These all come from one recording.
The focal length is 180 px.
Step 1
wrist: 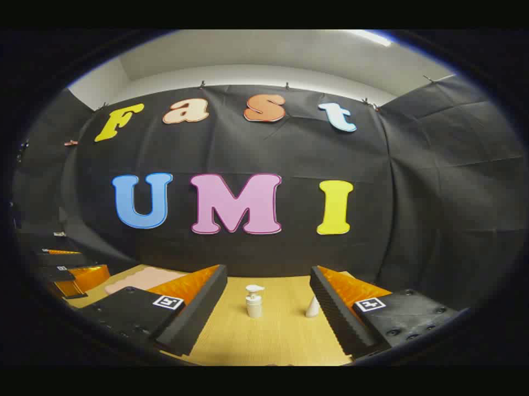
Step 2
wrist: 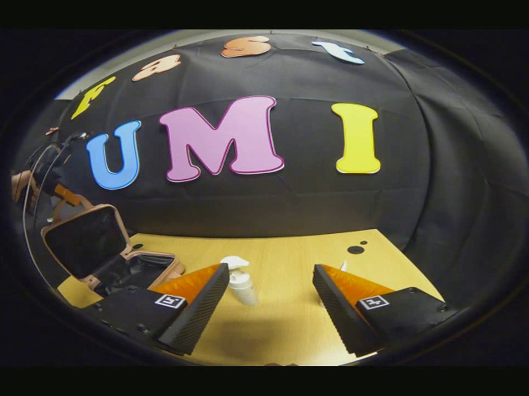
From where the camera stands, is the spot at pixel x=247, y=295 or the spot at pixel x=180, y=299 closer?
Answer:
spot at pixel x=180, y=299
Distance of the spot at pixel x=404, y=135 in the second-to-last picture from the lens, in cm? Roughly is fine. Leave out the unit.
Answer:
74
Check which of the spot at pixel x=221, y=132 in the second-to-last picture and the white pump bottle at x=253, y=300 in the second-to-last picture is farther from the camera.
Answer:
spot at pixel x=221, y=132 in the second-to-last picture
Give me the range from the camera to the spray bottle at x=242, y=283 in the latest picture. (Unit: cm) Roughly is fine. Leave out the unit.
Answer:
29
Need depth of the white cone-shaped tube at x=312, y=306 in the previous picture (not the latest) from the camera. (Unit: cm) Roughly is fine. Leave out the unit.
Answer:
42
